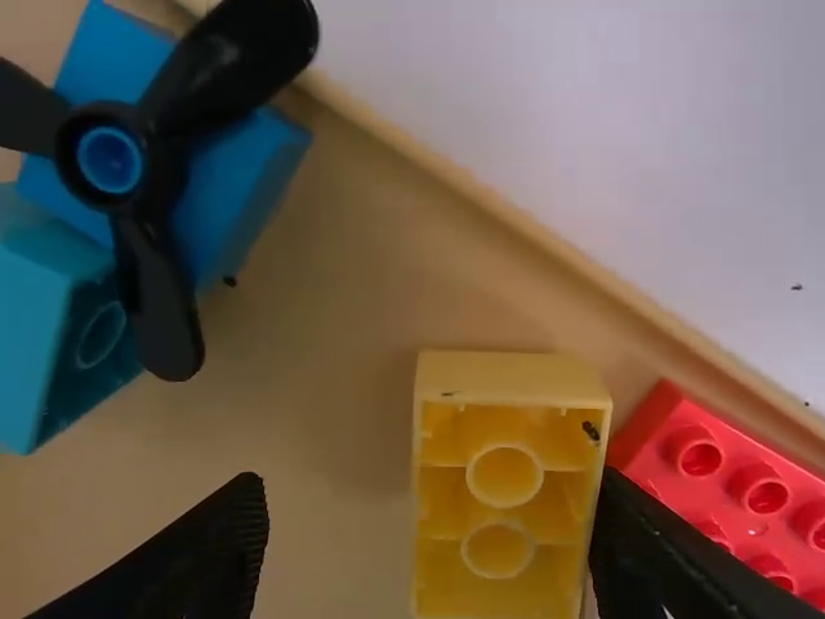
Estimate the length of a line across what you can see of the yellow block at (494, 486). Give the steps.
Actual span: about 3.1 cm
Edges: (414, 484), (597, 489)
Span in pixels = sqrt((597 - 414)^2 + (489 - 484)^2) = 183 px
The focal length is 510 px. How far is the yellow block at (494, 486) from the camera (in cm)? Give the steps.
Distance from the camera = focal length * actual span / span in pixels = 510 * 3.1 / 183 = 8.6 cm
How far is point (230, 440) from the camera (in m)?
0.12
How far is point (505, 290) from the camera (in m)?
0.10
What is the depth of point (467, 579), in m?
0.09
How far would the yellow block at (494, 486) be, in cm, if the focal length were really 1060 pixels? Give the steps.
Distance from the camera = focal length * actual span / span in pixels = 1060 * 3.1 / 183 = 18.0 cm
